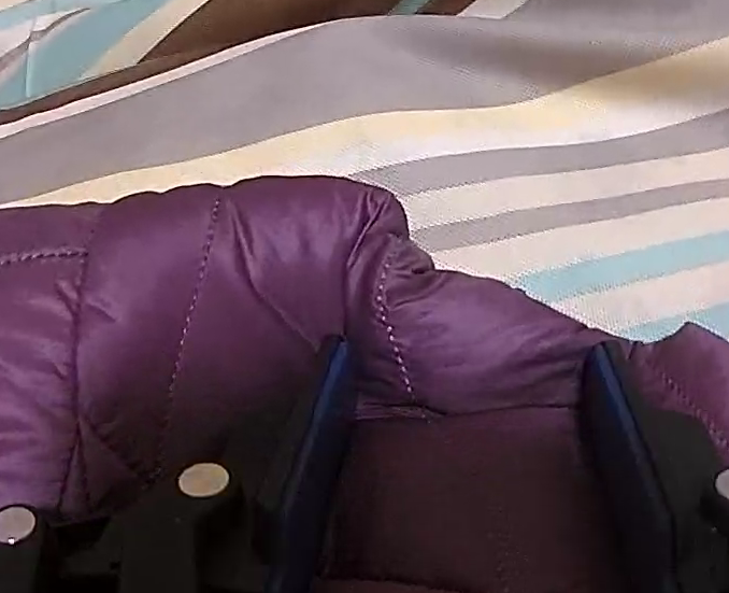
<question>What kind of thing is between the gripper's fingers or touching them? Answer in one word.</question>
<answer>Jacket</answer>
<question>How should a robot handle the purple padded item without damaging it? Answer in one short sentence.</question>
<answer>Grip a thick fold of it gently and lift slowly so the thin fabric and stitching don't snag or tear.</answer>
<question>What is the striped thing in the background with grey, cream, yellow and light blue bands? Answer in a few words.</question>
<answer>A striped fabric sheet</answer>
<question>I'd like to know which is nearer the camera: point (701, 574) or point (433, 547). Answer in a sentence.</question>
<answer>It looks like point (701, 574) is nearer.</answer>
